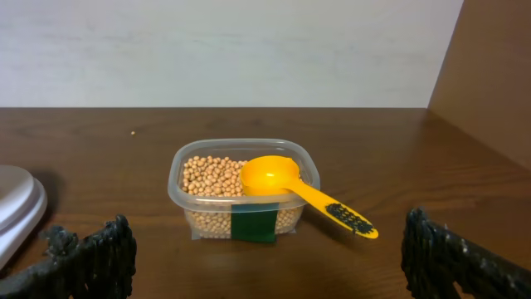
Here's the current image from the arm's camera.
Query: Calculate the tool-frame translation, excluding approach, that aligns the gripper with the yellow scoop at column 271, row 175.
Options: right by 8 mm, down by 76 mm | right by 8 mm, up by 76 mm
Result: right by 8 mm, down by 76 mm
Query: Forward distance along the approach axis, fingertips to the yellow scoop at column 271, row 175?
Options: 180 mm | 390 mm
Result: 180 mm
